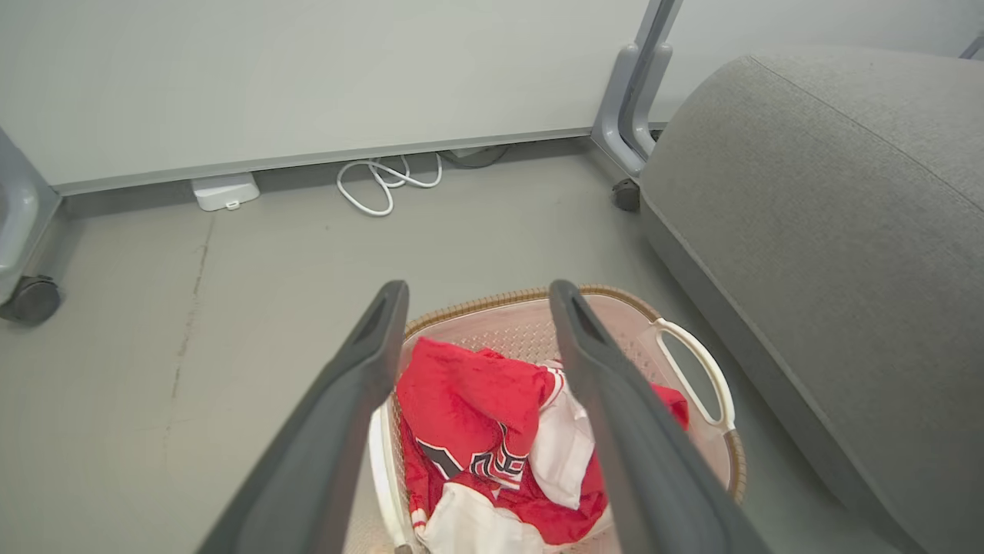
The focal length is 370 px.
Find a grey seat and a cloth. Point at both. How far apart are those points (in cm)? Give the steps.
Grey seat: pixel (815, 171), depth ~ 35.0 cm
Cloth: pixel (493, 420), depth ~ 32.8 cm
Gap across the image ~ 38.5 cm
Depth gap = 35.0 - 32.8 = 2.2 cm
Total distance = sqrt(gap across the image**2 + depth gap**2) = sqrt(38.5**2 + 2.2**2) = 38.6 cm
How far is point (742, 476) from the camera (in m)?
0.290
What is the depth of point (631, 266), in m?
0.648
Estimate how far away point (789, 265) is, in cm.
37.9
